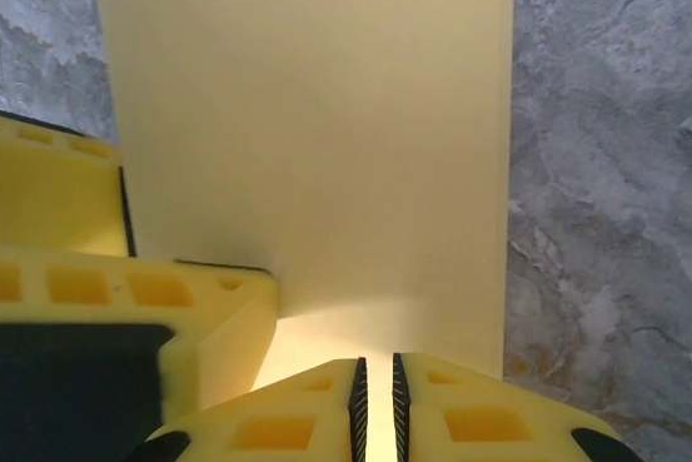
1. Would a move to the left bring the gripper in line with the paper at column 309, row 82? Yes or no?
yes
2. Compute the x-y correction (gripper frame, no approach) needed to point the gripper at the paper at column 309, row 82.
The sideways and vertical offset from the gripper's axis to the paper at column 309, row 82 is 1.3 centimetres to the left and 5.1 centimetres up.
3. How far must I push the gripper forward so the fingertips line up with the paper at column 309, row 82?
In the pointing direction, the distance still to close between the jaws and the paper at column 309, row 82 is 2.5 centimetres.
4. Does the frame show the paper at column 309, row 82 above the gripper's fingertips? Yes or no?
Yes.
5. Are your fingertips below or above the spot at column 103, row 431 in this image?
The fingertips appear above the spot at column 103, row 431 in the image.
